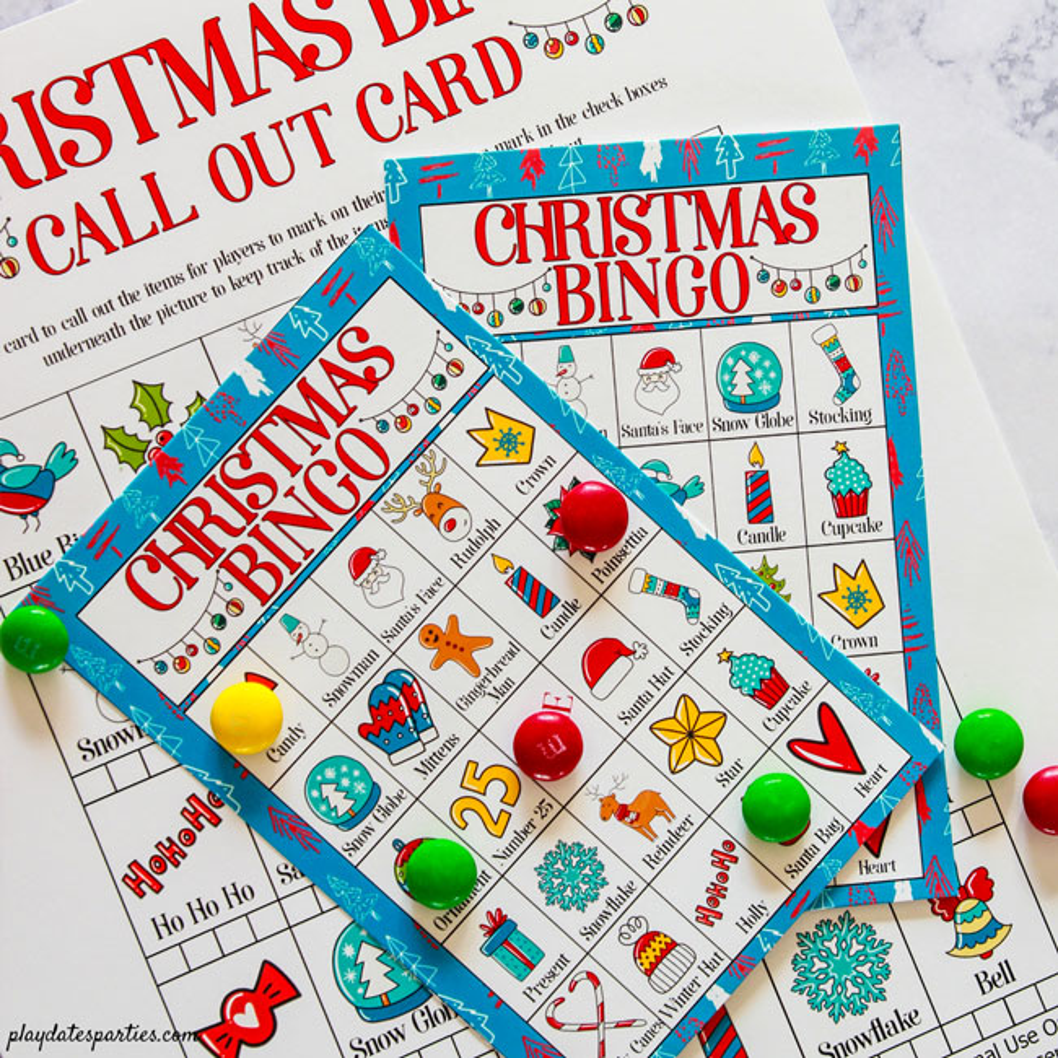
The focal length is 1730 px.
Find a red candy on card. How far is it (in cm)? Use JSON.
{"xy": [593, 518], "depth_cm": 34.6}
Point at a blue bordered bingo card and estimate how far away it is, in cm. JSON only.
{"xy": [731, 373], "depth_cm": 35.7}
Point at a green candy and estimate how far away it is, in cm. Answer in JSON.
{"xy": [777, 808], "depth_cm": 34.7}
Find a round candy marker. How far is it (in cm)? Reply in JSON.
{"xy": [435, 871], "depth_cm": 34.3}
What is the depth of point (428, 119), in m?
0.36
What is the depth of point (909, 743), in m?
0.36
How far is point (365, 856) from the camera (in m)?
0.35
